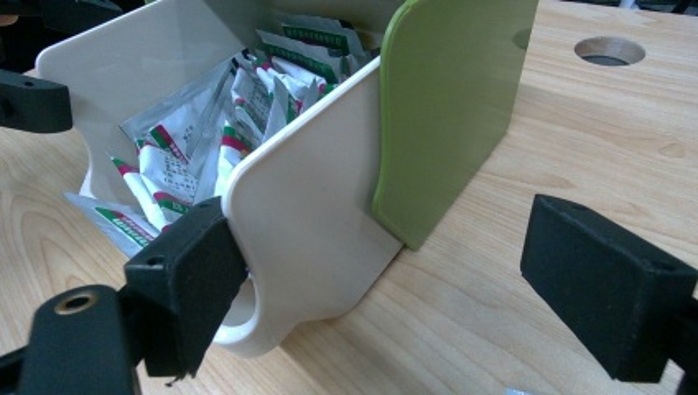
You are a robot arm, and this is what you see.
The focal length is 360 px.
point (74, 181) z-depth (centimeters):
27.7
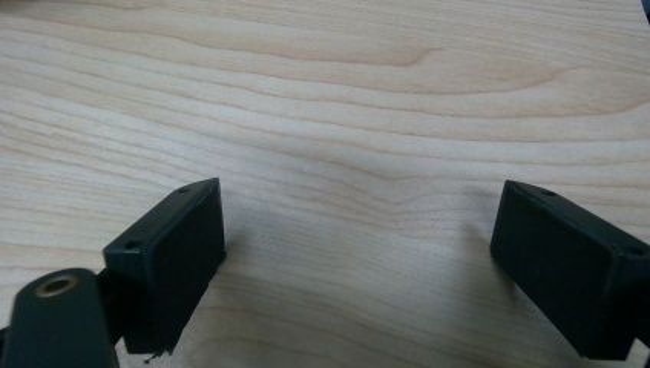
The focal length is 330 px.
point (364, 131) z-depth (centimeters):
12.1
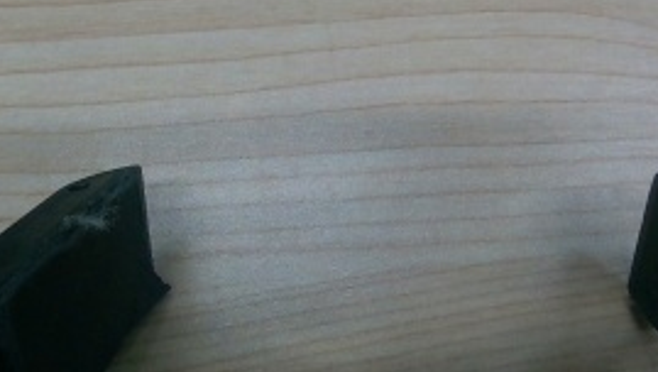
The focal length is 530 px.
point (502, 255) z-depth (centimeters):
10.1
